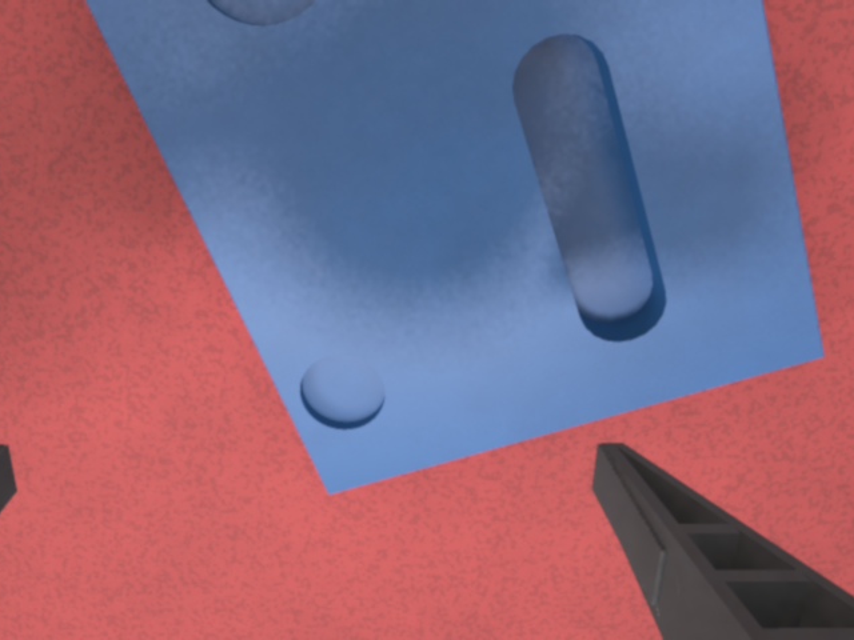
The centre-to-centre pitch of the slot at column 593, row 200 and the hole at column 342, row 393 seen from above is 84 millimeters.
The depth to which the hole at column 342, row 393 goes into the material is 4 millimeters.
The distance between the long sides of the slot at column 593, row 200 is 22 millimeters.
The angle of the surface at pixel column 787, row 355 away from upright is 90 deg.
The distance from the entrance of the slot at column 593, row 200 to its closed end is 13 millimeters.
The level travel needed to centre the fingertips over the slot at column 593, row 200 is 67 millimeters.
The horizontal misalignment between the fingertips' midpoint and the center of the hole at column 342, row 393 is 26 millimeters.
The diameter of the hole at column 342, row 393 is 24 millimeters.
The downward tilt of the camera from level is 67 deg.
